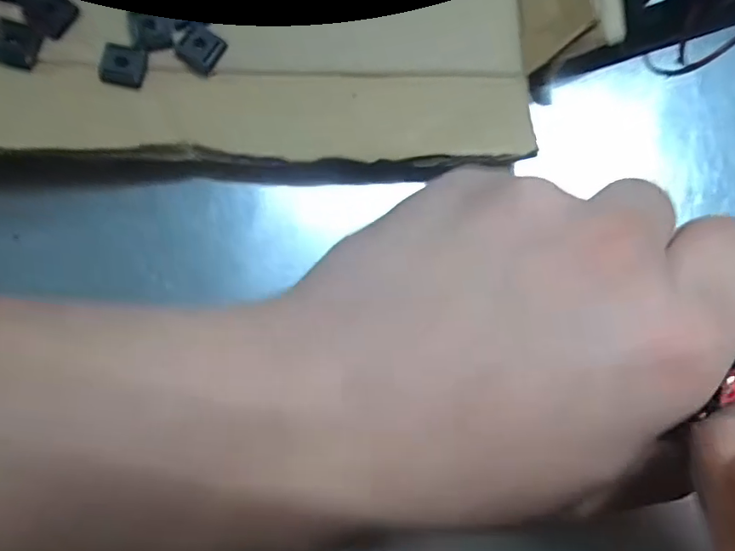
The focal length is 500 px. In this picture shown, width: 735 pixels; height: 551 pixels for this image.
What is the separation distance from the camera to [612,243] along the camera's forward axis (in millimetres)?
104

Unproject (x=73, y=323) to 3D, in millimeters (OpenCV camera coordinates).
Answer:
(-72, 12, 123)

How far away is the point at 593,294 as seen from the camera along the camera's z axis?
10.1 centimetres

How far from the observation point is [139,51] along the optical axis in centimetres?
16.9

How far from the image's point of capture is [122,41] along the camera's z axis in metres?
0.168

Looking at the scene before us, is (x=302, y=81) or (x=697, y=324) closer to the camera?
(x=697, y=324)

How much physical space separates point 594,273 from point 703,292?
2.4 centimetres

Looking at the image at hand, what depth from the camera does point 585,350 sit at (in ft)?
0.326

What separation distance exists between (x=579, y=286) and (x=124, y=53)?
6.27 inches

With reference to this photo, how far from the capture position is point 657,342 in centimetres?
9.8

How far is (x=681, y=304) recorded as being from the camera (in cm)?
10.1

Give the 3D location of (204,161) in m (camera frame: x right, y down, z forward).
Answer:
(-0.053, -0.037, 0.164)

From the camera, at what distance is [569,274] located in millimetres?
102

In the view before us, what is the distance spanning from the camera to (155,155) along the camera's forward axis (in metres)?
0.161

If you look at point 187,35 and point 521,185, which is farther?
point 187,35

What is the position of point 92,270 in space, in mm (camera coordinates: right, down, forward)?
(-85, -1, 156)

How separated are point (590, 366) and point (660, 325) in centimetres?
1.6

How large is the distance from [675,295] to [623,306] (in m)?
0.013

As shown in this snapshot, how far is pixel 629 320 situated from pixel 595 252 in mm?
15

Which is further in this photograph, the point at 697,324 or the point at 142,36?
the point at 142,36

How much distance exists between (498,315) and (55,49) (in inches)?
6.58
